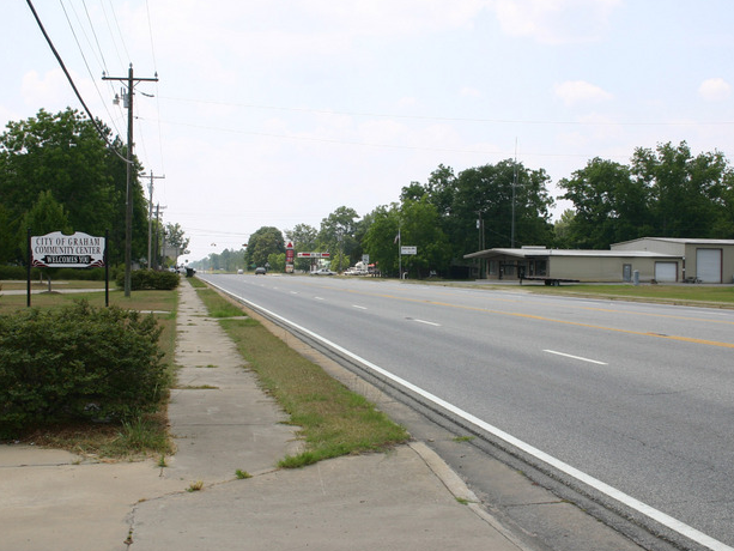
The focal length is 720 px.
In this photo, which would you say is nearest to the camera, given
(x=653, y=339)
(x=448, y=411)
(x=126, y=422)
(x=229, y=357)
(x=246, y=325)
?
(x=126, y=422)

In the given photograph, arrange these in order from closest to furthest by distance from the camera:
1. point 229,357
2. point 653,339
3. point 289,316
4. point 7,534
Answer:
1. point 7,534
2. point 229,357
3. point 653,339
4. point 289,316

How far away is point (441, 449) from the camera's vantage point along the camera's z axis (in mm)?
6815

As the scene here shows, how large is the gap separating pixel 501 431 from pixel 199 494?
3409 millimetres

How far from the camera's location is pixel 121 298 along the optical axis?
31.7 metres

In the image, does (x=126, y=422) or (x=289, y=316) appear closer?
(x=126, y=422)

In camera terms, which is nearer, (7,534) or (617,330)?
(7,534)

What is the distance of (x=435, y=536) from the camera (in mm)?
4395

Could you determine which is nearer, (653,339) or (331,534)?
(331,534)

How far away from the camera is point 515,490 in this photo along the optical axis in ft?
18.2

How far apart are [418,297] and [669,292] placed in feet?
60.2

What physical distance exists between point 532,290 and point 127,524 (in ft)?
145

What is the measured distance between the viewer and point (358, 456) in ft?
20.3

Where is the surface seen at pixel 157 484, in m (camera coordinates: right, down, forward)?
(-1.52, 1.52, 5.33)

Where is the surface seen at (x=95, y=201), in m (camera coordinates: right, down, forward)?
(-25.21, -6.84, 67.58)

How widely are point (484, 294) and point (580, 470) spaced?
33.3m

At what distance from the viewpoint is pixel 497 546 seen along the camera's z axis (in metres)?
4.23

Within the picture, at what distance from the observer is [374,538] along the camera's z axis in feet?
14.3

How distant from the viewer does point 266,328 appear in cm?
1888

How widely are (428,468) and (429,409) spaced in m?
2.88

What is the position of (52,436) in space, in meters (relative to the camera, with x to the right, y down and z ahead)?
(-2.81, 1.44, 6.56)

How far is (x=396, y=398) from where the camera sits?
9.52 meters

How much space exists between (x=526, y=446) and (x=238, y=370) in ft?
18.4
